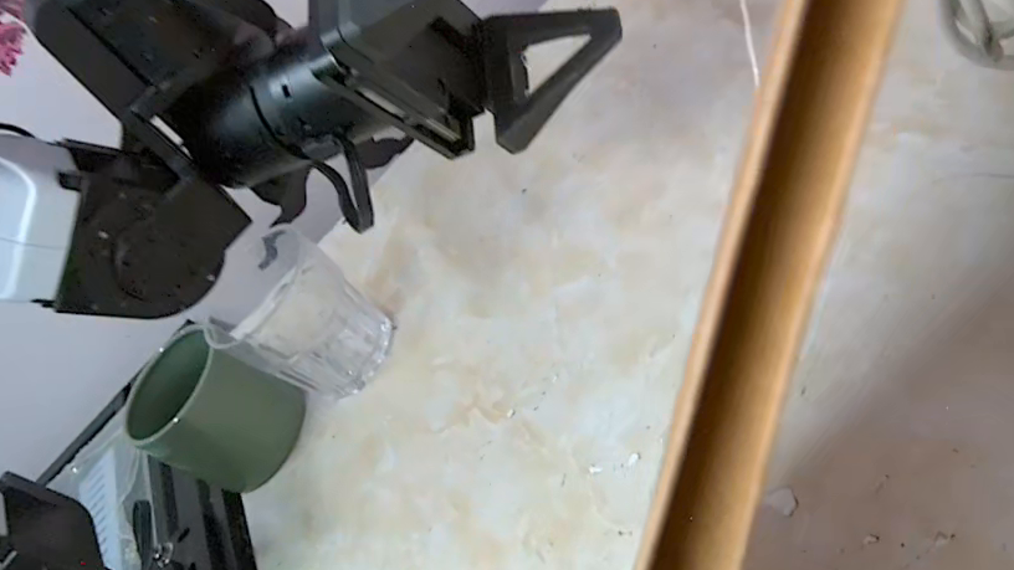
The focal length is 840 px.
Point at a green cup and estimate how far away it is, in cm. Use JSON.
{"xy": [214, 417], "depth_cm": 51.9}
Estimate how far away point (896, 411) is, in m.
0.351
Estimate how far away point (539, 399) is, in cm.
46.5
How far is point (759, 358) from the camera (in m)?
0.086
